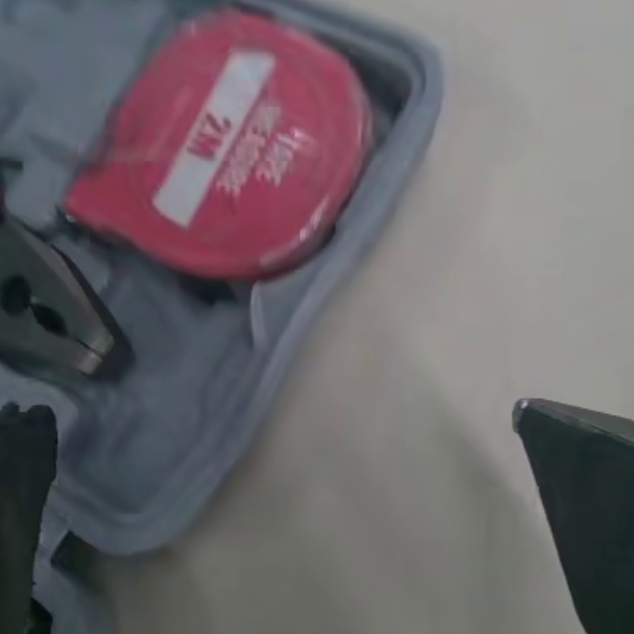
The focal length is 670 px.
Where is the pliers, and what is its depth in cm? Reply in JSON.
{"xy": [9, 290], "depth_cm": 14.8}
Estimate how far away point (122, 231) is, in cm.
14.7
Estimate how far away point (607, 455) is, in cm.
7.6
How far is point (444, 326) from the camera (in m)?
0.142
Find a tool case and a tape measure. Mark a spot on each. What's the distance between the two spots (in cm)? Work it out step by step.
Tool case: pixel (24, 63), depth ≈ 17.8 cm
Tape measure: pixel (228, 172), depth ≈ 14.0 cm
Difference across the image ≈ 6.8 cm
Depth difference = 17.8 - 14.0 = 3.8 cm
Total distance = sqrt(difference across the image^2 + depth difference^2) = sqrt(6.8^2 + 3.8^2) = 7.8 cm
